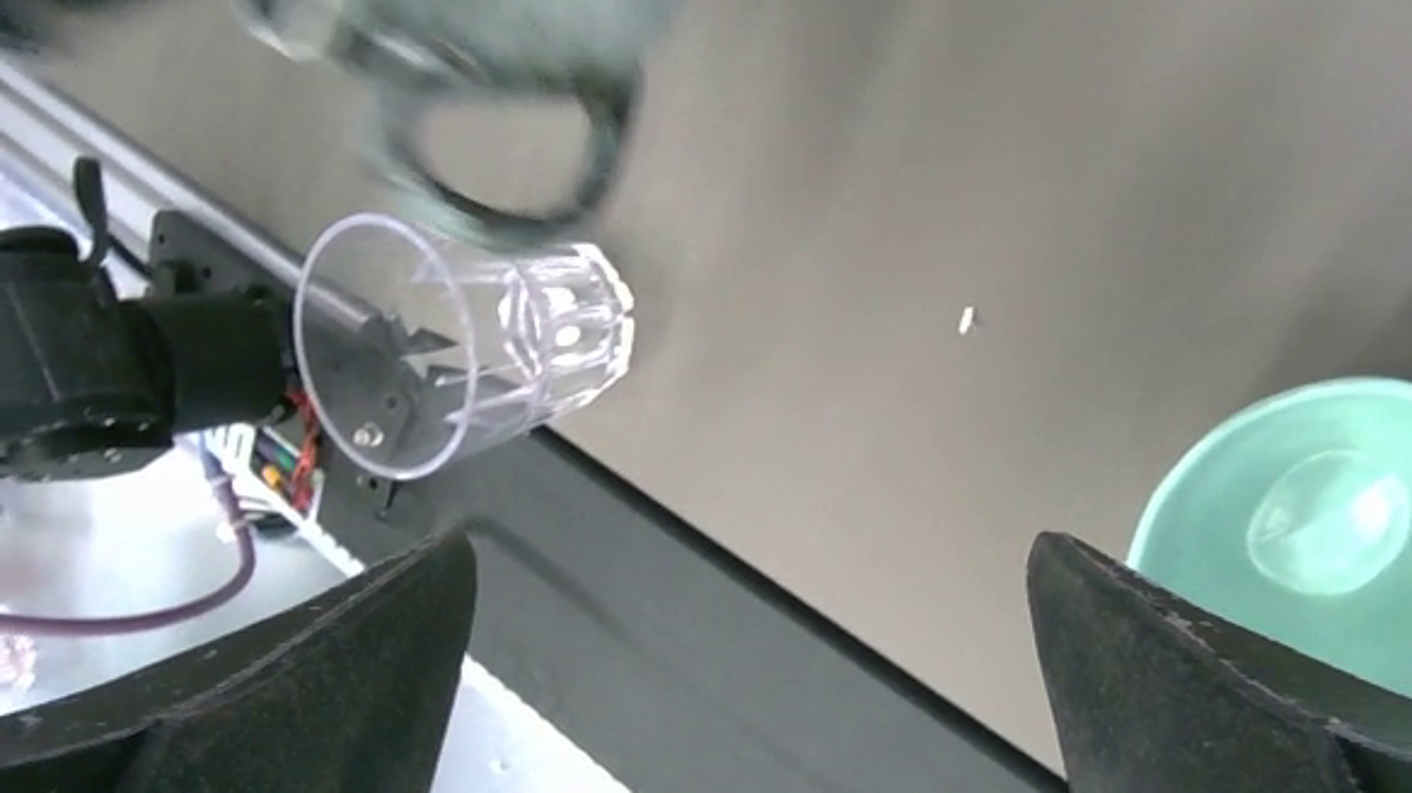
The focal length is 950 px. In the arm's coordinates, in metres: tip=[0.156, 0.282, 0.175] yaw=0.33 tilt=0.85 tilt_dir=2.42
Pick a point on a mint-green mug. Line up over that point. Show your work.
Mint-green mug: at (1357, 521)
Going straight down, the gripper lands at: (1022, 412)
Gap right in the image ≈ 0.092 m
Gap up in the image ≈ -0.021 m
Image right, in the arm's axes = (cos(yaw), sin(yaw)) = (cos(0.33), sin(0.33)) = (0.946, 0.324)
Image up, in the arm's axes = (-sin(yaw), cos(yaw)) = (-0.324, 0.946)
Move = gap right * image right + gap up * image up = 0.092 * (0.946, 0.324) + (-0.021) * (-0.324, 0.946) = (0.094, 0.010) m
Goal = tip + move = (0.156, 0.282) + (0.094, 0.010) = (0.250, 0.292) m
Length of the move = sqrt(0.094^2 + 0.010^2) = 0.095 m
Lined up to begin with (within 0.02 m)? 0.095 >= 0.02, so no
